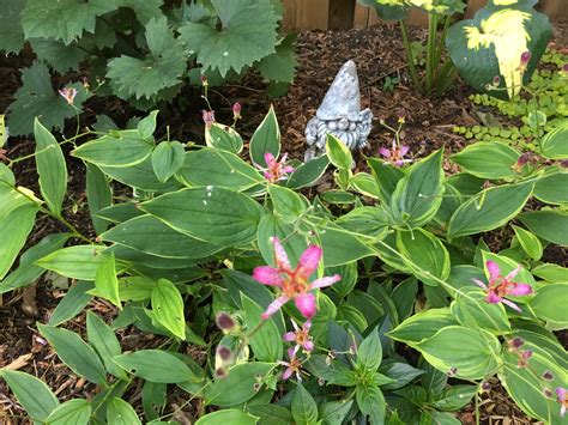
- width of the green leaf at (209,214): 5.2 centimeters
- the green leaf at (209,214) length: 11.4 centimeters
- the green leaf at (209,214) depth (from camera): 86.1 centimeters
